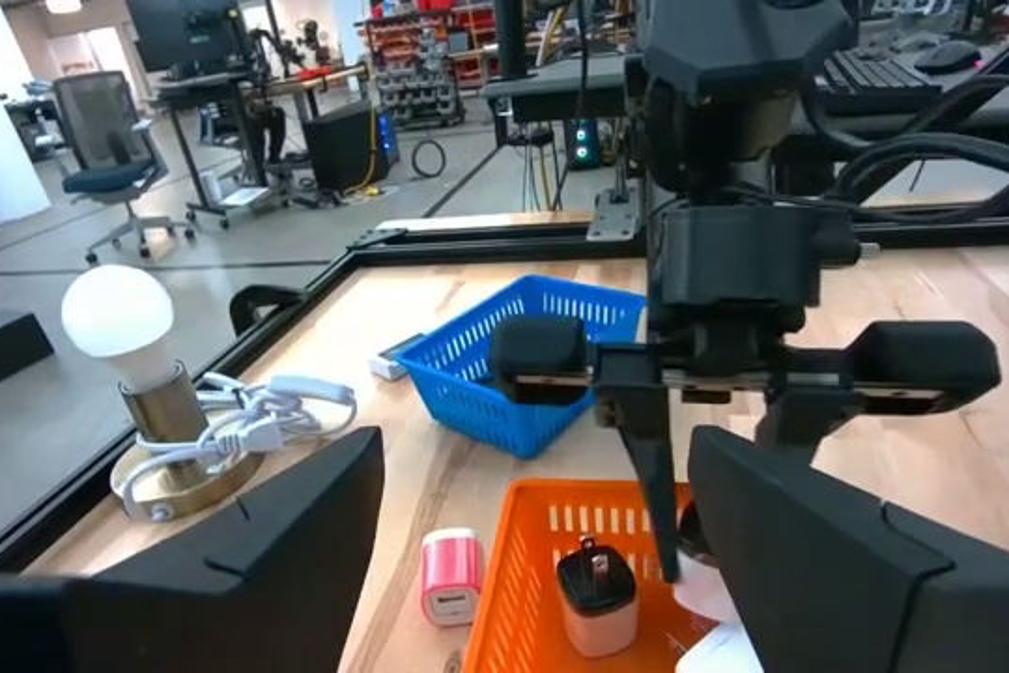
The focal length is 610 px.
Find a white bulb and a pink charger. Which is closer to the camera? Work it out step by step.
White bulb: pixel (116, 305), depth ≈ 34.6 cm
Pink charger: pixel (453, 554), depth ≈ 28.5 cm
Depths: 28.5 < 34.6
Closer: pink charger
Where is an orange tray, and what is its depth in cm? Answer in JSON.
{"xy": [557, 507], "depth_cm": 27.4}
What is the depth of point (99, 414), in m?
2.348
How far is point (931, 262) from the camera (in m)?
0.542
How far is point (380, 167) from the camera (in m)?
4.776
